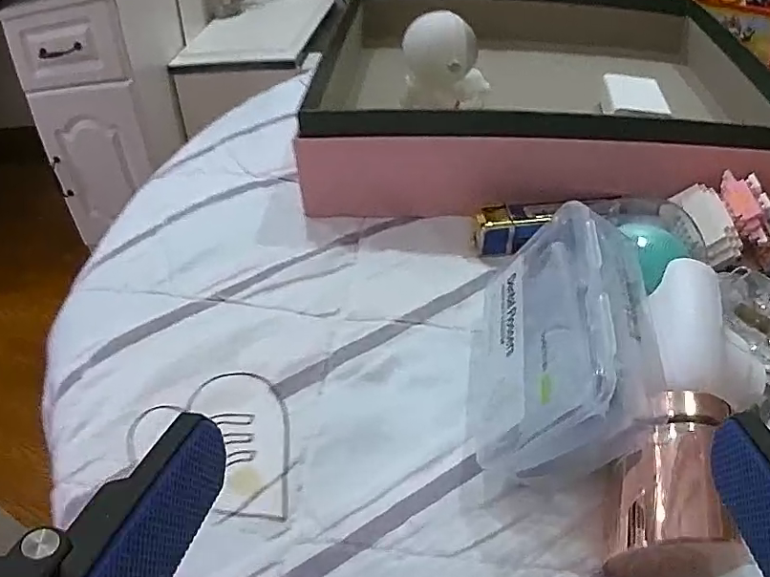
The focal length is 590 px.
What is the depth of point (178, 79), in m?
1.14
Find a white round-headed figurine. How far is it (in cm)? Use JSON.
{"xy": [437, 43], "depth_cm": 31.6}
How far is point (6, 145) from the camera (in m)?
1.67
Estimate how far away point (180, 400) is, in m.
0.20
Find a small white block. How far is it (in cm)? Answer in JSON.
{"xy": [628, 95], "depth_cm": 35.7}
